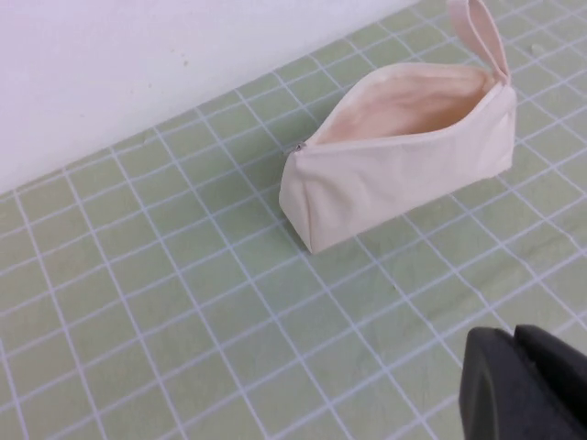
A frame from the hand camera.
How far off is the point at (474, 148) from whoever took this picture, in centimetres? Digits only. 42.4
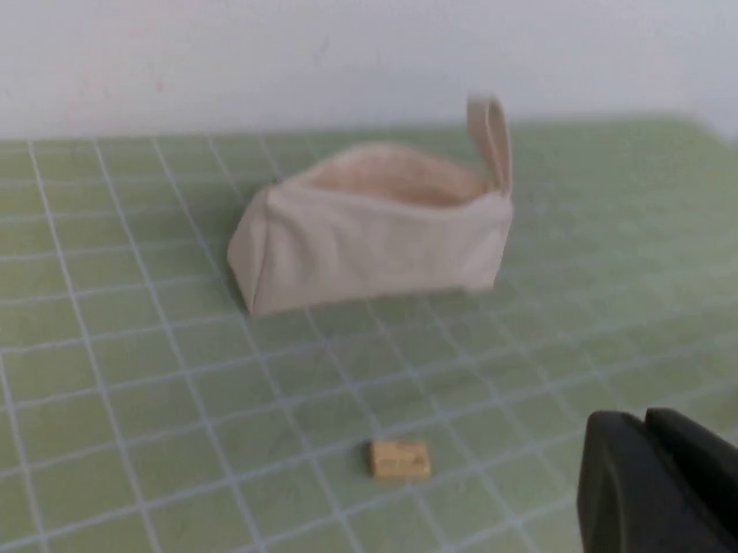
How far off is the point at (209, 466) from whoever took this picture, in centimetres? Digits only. 38.3
